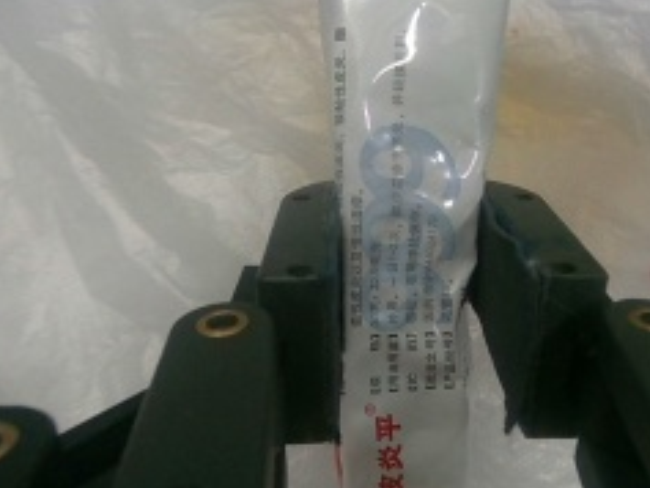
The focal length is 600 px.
depth from camera for the white ointment tube at (x=412, y=108)
I need it in centimeters. Reply in plain English.

I'd say 8.6 cm.

Do you think point (x=231, y=234) or point (x=388, y=100) is closer to the camera? Reply in plain English.

Point (x=388, y=100), it seems.

Farther one, point (x=294, y=17) or point (x=420, y=442)? Reply in plain English.

Point (x=294, y=17) is the farther one.

Along the viewing direction, how far away is point (x=176, y=130)? I need it in centimeters. Reply in plain English.

Estimated at 17.2 cm.

How far from the camera would you say point (x=311, y=20) is? I need it in centimeters. Reply in plain English.

That's 19.7 cm.

Find the depth of point (x=218, y=6). I need it in centimeters. Reply in plain English.

It's 19.7 cm away.

Compute the norm of the vector from point (x=218, y=6) to the white ointment tube at (x=412, y=108). I need it in centimeters. Reply in plain English.

Best guess: 13.3 cm.

